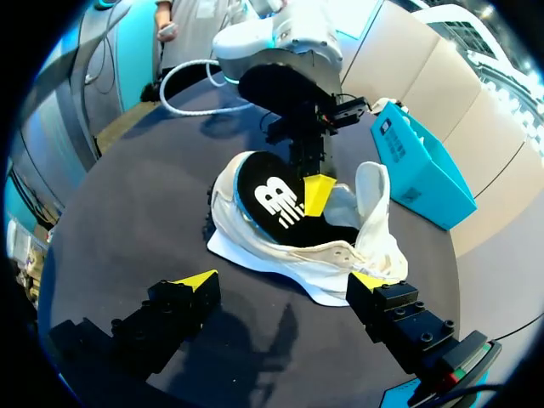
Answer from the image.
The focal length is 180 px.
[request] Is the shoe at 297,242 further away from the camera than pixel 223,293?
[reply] Nope
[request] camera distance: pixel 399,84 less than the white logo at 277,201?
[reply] Nope
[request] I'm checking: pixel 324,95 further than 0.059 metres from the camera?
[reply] Yep
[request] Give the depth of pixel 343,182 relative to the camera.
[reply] ~0.345 metres
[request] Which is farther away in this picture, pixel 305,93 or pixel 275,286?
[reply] Pixel 275,286
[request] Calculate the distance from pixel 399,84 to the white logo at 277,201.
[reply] ~2.047 metres
